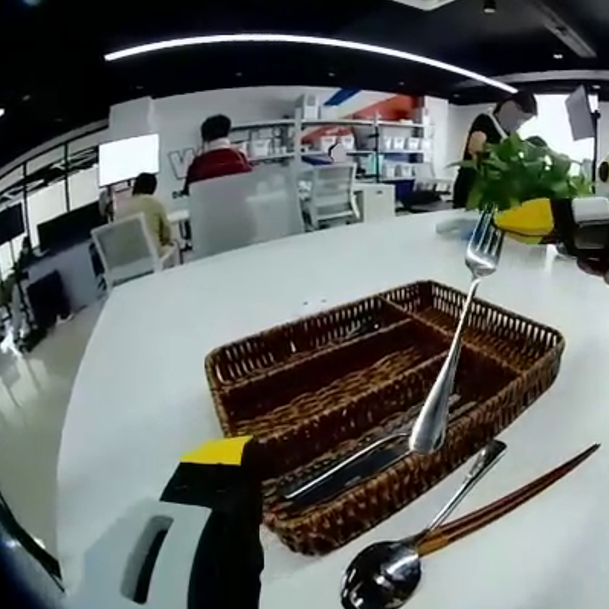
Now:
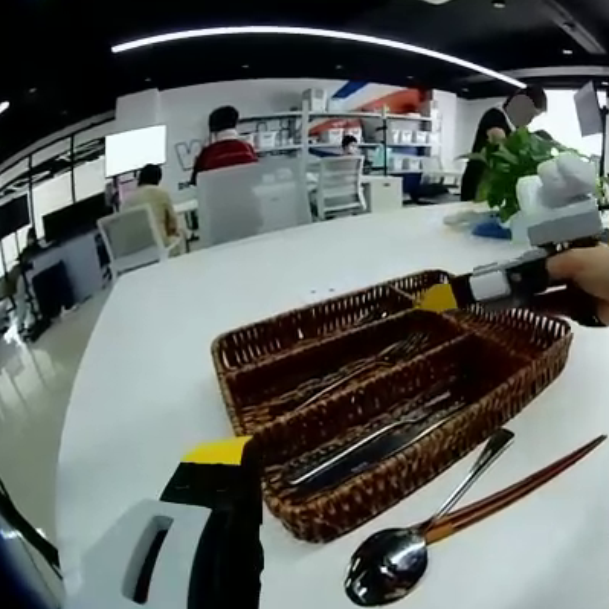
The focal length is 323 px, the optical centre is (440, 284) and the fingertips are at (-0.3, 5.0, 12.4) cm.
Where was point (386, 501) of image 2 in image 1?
[379, 515]
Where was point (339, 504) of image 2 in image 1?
[333, 518]
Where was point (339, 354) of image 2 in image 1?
[331, 368]
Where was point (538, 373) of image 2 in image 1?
[529, 384]
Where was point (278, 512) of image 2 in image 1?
[273, 527]
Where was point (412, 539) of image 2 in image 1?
[406, 551]
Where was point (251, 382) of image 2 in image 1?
[244, 396]
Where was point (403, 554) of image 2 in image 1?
[398, 566]
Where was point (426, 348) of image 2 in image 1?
[418, 361]
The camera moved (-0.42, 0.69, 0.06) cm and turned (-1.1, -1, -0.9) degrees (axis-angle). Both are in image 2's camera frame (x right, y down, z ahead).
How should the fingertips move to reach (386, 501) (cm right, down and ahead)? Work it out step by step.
Match in image 1: (379, 515)
Lens distortion: too large to triangulate
Depth ≈ 19.3 cm
Right of the camera ≈ -4.0 cm
Down from the camera ≈ 15.7 cm
Offset = (right, down, depth) - fingertips = (-4.0, 15.7, 19.3) - (-0.3, 5.0, 12.4) = (-3.7, 10.7, 6.9) cm
Between the fingers? no
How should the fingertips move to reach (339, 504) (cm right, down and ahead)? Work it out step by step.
Match in image 1: (333, 518)
Lens distortion: too large to triangulate
Depth ≈ 16.6 cm
Right of the camera ≈ -6.6 cm
Down from the camera ≈ 14.2 cm
Offset = (right, down, depth) - fingertips = (-6.6, 14.2, 16.6) - (-0.3, 5.0, 12.4) = (-6.3, 9.2, 4.2) cm
Between the fingers? no
